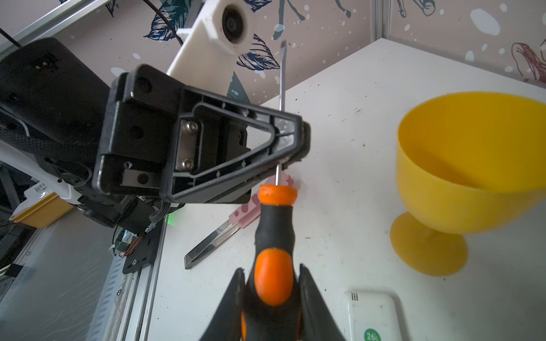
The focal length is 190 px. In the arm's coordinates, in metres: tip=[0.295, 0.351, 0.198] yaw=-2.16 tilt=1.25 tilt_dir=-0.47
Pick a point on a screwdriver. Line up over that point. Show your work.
Screwdriver: at (272, 309)
Going straight down, the gripper lands at: (270, 276)
Offset right in the image ≈ 0.005 m
Offset up in the image ≈ -0.015 m
Image right, in the arm's axes = (cos(yaw), sin(yaw)) = (cos(-2.16), sin(-2.16)) = (-0.556, -0.831)
Image up, in the arm's axes = (-sin(yaw), cos(yaw)) = (0.831, -0.556)
Move = offset right * image right + offset up * image up = 0.005 * (-0.556, -0.831) + (-0.015) * (0.831, -0.556) = (-0.015, 0.004) m
Target = tip + move = (0.295, 0.351) + (-0.015, 0.004) = (0.280, 0.355) m
Length of the move = sqrt((-0.015)^2 + 0.004^2) = 0.016 m
Lined up before moving (within 0.02 m)? 0.016 < 0.02, so yes
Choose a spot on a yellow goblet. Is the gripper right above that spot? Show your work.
Yellow goblet: at (471, 152)
Going straight down, the gripper lands at: (270, 276)
Offset right in the image ≈ 0.155 m
Offset up in the image ≈ 0.088 m
Image right, in the arm's axes = (cos(yaw), sin(yaw)) = (cos(-2.16), sin(-2.16)) = (-0.556, -0.831)
Image up, in the arm's axes = (-sin(yaw), cos(yaw)) = (0.831, -0.556)
Move = offset right * image right + offset up * image up = 0.155 * (-0.556, -0.831) + 0.088 * (0.831, -0.556) = (-0.013, -0.178) m
Target = tip + move = (0.295, 0.351) + (-0.013, -0.178) = (0.282, 0.173) m
Length of the move = sqrt((-0.013)^2 + (-0.178)^2) = 0.178 m
Lined up (within 0.02 m)? 0.178 >= 0.02, so no
